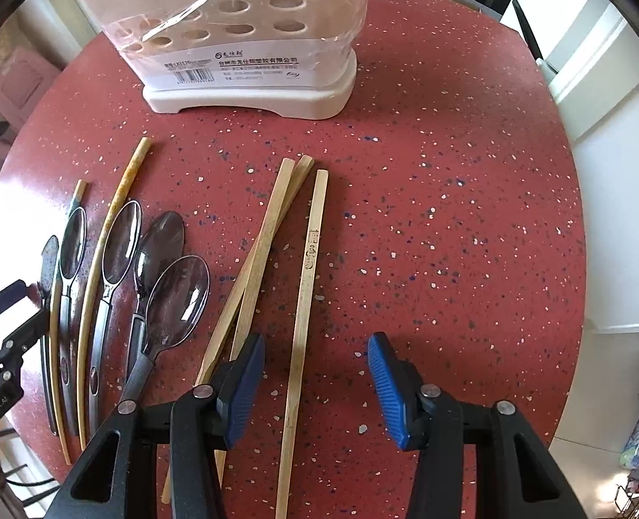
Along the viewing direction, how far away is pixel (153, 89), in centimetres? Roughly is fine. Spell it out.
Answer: Fourteen centimetres.
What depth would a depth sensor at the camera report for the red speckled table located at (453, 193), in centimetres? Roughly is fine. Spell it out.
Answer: Fourteen centimetres.
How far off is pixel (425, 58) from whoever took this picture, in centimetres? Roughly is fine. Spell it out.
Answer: Seventeen centimetres.
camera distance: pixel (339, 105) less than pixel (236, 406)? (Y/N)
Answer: N.
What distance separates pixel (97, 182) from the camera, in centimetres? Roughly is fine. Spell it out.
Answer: Fifteen centimetres.
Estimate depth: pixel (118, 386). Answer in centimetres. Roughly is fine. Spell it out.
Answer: Twelve centimetres.
